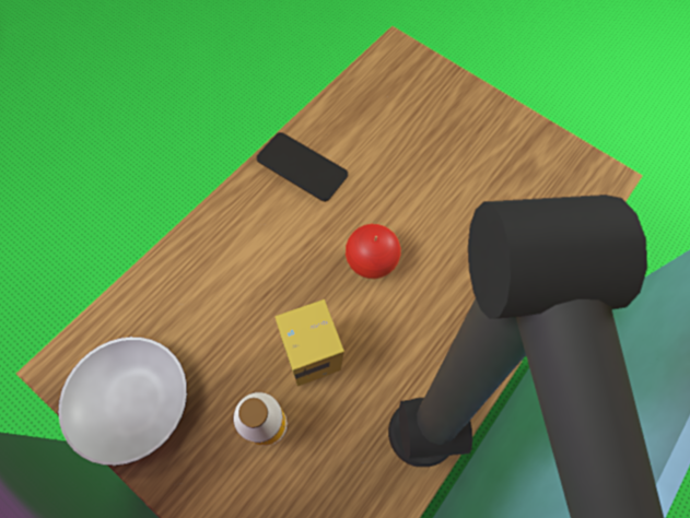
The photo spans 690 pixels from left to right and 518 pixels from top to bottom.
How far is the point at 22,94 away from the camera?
171.1 cm

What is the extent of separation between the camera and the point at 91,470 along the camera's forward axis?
34.86 inches

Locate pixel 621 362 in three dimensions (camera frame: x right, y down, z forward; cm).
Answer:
(14.4, 5.4, 25.7)

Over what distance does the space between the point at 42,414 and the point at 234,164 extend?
90.5 centimetres

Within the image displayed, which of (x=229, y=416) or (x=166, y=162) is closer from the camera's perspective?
(x=229, y=416)

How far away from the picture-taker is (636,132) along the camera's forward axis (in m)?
1.75

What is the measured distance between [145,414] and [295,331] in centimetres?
24.0

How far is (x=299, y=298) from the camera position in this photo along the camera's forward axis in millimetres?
718

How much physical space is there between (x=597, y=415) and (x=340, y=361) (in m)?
0.39

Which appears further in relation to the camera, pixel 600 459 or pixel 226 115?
pixel 226 115

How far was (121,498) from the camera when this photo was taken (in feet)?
2.89

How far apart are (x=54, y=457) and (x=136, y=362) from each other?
304 mm

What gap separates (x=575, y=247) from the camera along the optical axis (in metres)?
0.24

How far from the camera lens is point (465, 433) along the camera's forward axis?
21.02 inches

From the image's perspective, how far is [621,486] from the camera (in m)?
0.26

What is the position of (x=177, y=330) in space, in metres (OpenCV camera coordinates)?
(-0.234, 0.100, 0.691)

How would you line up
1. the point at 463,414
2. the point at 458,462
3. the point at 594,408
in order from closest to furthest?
1. the point at 594,408
2. the point at 463,414
3. the point at 458,462
